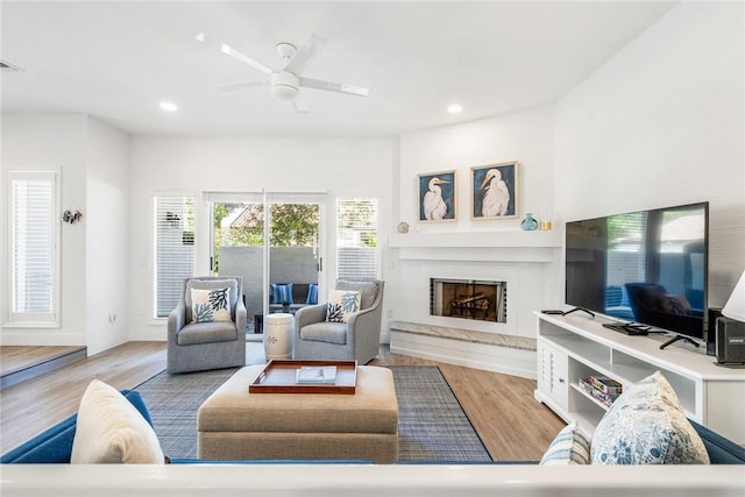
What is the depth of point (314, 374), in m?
2.221
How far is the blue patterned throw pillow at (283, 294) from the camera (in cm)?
491.8
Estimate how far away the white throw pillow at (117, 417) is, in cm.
90.2
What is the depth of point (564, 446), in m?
1.087
